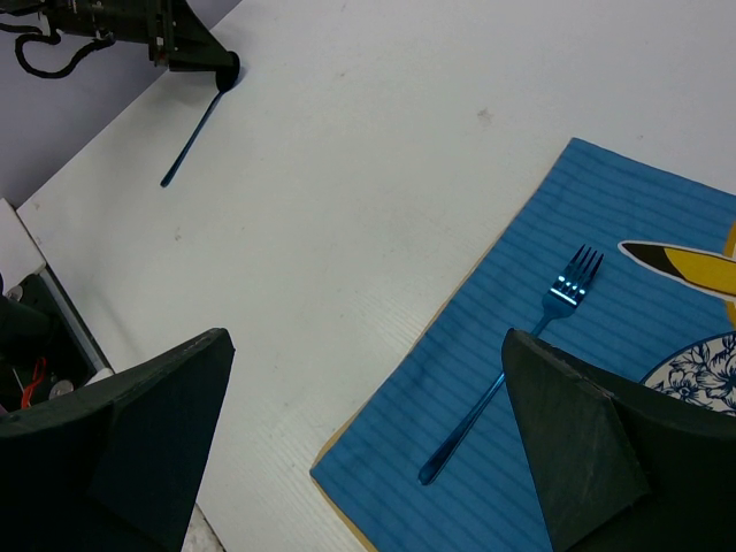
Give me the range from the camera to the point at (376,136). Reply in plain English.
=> The point at (376,136) sits 48.2 cm from the camera.
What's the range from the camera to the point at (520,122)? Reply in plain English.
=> Relative to the camera, the point at (520,122) sits at a depth of 43.3 cm.
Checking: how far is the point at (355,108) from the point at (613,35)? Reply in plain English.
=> The distance from the point at (355,108) to the point at (613,35) is 27.0 cm.
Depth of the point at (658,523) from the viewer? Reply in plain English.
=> Relative to the camera, the point at (658,523) sits at a depth of 6.8 cm.
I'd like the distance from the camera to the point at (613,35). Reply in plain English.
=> The camera sees the point at (613,35) at a depth of 44.5 cm.
